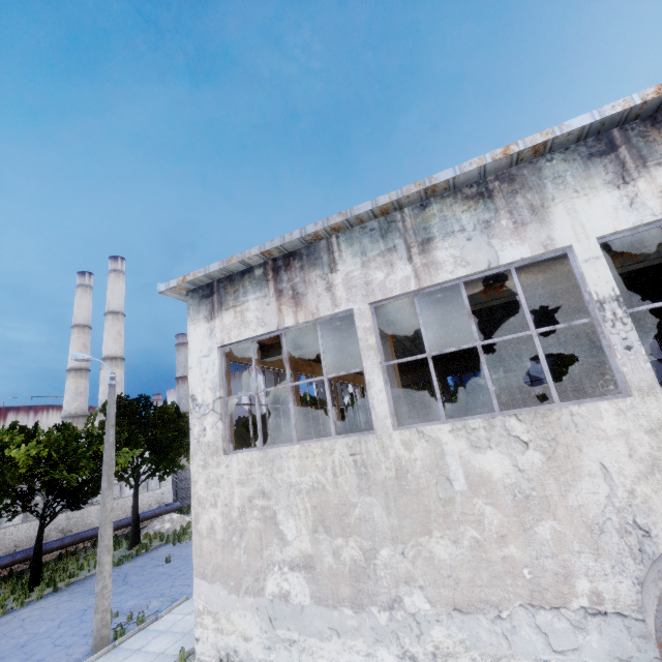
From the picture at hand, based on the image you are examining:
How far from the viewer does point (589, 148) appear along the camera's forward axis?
5.96 meters

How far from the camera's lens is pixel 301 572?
21.1 feet

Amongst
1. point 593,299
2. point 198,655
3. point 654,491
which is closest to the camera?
point 654,491

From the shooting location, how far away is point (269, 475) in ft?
23.5

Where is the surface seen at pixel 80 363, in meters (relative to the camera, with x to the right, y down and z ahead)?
(-33.89, 4.40, 44.72)

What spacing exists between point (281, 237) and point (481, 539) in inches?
280

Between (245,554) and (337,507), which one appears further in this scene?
(245,554)

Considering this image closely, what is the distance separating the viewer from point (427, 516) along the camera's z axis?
577cm

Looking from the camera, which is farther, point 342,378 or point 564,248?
point 342,378

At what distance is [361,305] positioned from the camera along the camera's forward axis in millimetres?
7109

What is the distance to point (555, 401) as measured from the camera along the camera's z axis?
5.50m

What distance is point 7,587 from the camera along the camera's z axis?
1786cm

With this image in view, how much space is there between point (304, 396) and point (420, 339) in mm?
18117

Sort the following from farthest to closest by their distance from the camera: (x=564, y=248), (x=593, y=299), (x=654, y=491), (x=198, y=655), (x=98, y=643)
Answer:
1. (x=98, y=643)
2. (x=198, y=655)
3. (x=564, y=248)
4. (x=593, y=299)
5. (x=654, y=491)

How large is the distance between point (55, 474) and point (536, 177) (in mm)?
23341

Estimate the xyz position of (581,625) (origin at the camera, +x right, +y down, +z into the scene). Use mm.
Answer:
(3570, 4188, 4711)

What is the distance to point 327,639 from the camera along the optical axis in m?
6.01

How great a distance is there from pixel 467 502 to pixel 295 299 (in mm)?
5300

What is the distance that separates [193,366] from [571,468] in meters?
8.21

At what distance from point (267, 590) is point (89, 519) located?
2718 cm

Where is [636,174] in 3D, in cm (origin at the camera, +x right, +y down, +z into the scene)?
(516, -264, 559)

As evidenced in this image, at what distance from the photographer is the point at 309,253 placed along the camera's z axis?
312 inches
